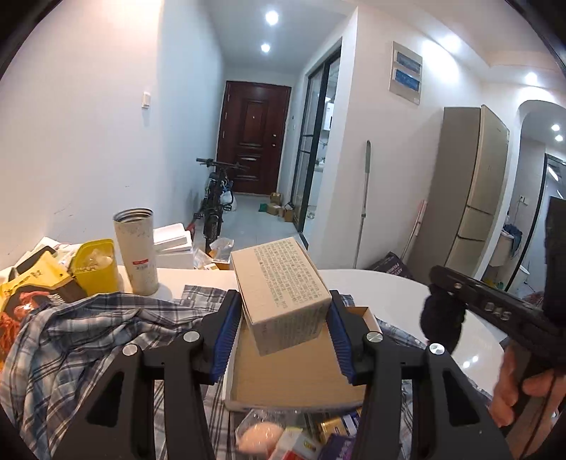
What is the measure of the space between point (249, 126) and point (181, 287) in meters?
3.836

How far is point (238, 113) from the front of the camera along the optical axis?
342.8 cm

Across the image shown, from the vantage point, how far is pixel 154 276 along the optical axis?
1.262ft

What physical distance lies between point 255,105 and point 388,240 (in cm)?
328.9

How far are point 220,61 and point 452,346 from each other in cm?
361.0

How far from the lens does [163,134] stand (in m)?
1.263

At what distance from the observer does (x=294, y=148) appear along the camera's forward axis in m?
3.143

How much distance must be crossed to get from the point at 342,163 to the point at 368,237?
642 mm

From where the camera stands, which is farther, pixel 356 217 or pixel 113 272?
pixel 356 217

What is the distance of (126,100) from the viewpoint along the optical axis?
67.7 cm

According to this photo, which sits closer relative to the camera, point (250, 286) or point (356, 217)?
point (250, 286)

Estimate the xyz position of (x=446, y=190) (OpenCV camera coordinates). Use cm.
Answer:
(134.8, -39.8, 138.6)

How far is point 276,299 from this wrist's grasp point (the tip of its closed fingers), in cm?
3.1

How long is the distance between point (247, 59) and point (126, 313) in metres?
3.827

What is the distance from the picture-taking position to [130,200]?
3.157 feet

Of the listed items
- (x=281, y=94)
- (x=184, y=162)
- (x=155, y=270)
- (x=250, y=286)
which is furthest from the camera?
(x=281, y=94)

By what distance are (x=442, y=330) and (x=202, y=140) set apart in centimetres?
295.0

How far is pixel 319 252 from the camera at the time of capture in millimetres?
1698

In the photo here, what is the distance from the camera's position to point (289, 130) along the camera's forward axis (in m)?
3.451

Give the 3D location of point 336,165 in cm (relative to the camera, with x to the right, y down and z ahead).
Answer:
(38.1, -51.8, 145.2)

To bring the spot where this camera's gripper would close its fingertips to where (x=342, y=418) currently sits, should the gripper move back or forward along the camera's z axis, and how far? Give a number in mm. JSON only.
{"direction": "forward", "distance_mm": 67}

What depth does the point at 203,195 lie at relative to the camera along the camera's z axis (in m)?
3.030

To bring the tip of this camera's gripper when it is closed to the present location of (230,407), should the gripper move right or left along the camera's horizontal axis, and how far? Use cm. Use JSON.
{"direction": "left", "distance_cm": 6.5}

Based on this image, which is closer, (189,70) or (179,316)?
(179,316)

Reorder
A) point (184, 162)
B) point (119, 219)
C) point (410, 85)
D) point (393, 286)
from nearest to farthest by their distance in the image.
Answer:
point (119, 219) < point (393, 286) < point (410, 85) < point (184, 162)

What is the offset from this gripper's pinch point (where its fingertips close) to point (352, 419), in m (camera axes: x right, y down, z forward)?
(0.088, 0.194, 0.063)

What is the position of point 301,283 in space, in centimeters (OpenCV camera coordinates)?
(0.9, 2.2, 10.7)
